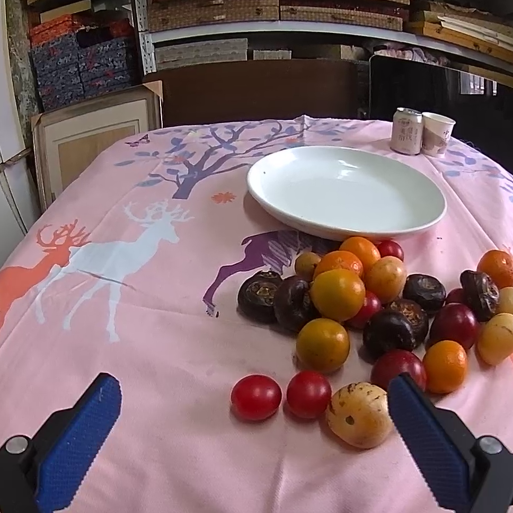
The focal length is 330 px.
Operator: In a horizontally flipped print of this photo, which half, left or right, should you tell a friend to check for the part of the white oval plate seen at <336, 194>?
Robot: Left
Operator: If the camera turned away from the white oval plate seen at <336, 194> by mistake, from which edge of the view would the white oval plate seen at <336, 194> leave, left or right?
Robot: Right
